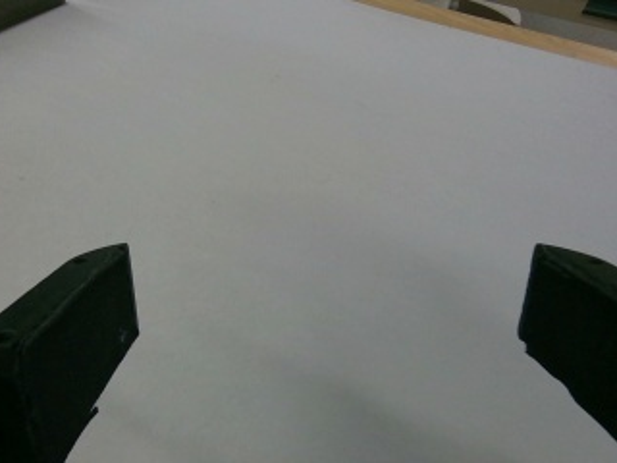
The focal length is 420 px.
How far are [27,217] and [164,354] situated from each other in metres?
0.092

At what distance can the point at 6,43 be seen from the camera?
26.6 cm

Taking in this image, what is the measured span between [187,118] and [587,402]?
0.214 metres

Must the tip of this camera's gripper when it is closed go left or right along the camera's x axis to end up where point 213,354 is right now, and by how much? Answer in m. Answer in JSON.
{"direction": "left", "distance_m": 0.036}

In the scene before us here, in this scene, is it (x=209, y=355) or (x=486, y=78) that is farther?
(x=486, y=78)

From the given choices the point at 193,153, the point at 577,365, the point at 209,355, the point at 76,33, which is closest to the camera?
the point at 577,365

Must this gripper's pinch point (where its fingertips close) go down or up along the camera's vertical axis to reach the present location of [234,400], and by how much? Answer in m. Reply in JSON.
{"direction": "down", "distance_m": 0.048}

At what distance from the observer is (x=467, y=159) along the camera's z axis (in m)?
0.230

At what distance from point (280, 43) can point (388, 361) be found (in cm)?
24.0

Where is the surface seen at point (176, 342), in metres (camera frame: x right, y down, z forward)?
(-0.046, 0.039, 0.145)

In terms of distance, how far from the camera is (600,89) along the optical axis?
0.296 m

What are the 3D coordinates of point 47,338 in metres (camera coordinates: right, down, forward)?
(-0.038, 0.016, 0.059)

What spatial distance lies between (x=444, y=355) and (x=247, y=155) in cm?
13.1

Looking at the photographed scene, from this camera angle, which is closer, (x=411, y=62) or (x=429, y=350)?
(x=429, y=350)

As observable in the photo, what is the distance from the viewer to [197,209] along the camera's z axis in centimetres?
18.6

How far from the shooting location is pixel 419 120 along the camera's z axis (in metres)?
0.250

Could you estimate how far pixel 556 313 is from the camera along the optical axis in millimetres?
81

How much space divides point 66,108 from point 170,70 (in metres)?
0.068

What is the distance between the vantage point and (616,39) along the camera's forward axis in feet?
3.873

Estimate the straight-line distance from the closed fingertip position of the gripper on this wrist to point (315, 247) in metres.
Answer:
0.066

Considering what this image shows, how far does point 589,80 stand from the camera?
0.303 meters

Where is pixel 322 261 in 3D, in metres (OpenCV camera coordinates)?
(0.006, 0.012, 0.174)

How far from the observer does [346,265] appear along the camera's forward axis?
17.4 cm

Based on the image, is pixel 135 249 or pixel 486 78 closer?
pixel 135 249

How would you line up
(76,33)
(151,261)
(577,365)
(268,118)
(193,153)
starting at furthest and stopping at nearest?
(76,33)
(268,118)
(193,153)
(151,261)
(577,365)

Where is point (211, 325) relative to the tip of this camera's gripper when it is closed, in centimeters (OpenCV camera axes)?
(-3.9, 2.7, 3.7)

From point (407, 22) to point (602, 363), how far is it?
1.098 ft
